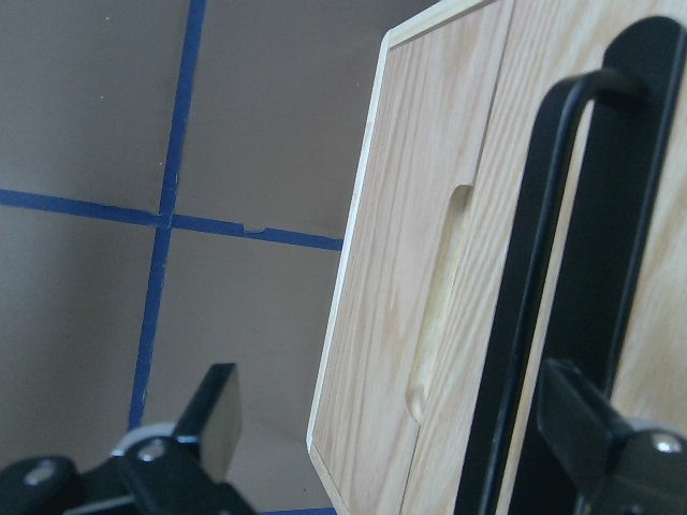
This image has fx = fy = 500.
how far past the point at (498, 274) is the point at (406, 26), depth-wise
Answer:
12.3 centimetres
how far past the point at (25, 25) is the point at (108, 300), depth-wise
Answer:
4.5 centimetres
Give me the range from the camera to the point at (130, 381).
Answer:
35.3 centimetres
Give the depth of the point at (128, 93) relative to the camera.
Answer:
31.8 centimetres
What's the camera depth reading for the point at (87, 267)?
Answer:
32.9 centimetres
